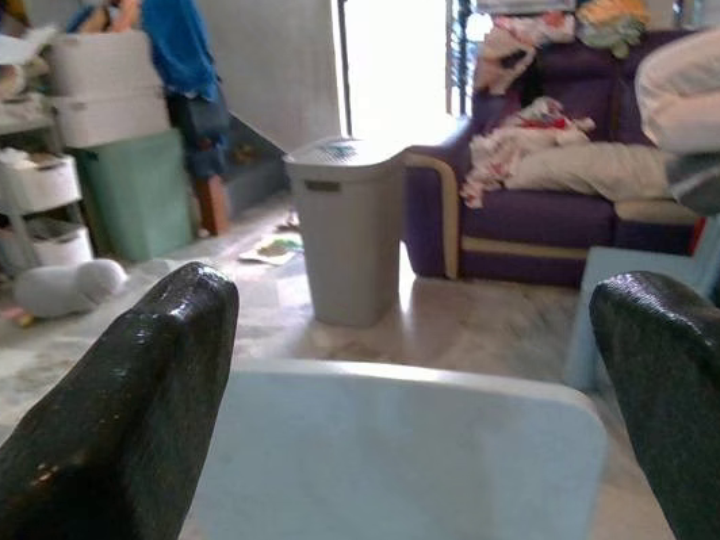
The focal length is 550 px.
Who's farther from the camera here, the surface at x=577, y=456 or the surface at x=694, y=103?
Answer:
the surface at x=694, y=103
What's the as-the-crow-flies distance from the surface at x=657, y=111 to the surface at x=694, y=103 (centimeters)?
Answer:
about 4.9 cm
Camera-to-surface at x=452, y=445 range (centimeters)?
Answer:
about 43.2 cm
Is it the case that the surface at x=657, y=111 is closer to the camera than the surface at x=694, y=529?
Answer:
no
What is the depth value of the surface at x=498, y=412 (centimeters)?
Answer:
about 42.0 cm
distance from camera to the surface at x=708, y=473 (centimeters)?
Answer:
about 7.0 cm
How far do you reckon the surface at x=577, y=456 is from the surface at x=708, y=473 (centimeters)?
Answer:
about 38.1 cm
